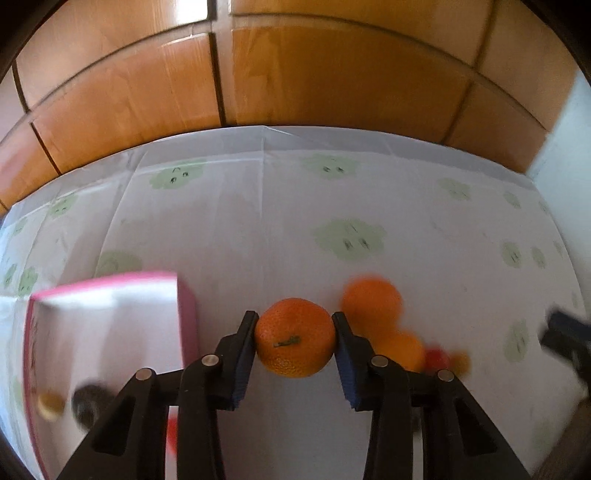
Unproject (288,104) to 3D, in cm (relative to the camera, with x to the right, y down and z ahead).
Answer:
(-0.8, -22.0, 27.4)

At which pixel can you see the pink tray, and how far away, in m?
(186, 314), 0.122 m

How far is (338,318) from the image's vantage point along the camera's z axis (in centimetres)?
10.9

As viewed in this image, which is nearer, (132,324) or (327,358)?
(327,358)

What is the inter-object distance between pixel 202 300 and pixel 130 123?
313mm

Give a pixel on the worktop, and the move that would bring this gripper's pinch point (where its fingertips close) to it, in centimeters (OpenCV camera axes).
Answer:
[258,221], offset (-3.0, -6.5, 6.1)

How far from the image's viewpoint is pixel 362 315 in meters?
0.13

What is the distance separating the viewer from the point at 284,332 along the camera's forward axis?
3.68 inches

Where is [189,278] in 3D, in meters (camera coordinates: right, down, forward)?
(-0.080, 0.017, 0.160)

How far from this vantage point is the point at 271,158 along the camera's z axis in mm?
236

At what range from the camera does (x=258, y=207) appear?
200 millimetres

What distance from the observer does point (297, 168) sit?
9.06 inches

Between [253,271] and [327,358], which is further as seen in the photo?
[253,271]

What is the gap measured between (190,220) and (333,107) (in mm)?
262

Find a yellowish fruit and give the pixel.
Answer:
[50,404]

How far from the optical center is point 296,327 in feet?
0.31

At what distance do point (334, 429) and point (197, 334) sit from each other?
0.11m

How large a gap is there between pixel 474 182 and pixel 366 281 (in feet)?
1.03

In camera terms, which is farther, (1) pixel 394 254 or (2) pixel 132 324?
(1) pixel 394 254

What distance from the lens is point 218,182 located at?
213mm
